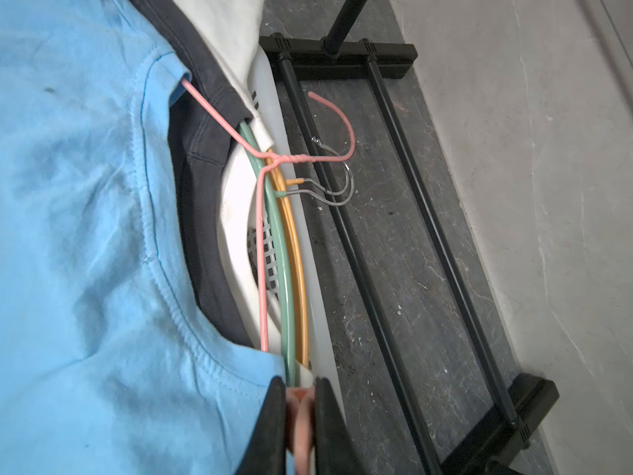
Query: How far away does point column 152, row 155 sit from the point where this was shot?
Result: 5.8in
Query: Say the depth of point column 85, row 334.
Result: 4.3in
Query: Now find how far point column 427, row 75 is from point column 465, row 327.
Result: 17.2in
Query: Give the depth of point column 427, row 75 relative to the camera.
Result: 20.7in
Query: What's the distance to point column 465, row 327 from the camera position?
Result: 16.6in
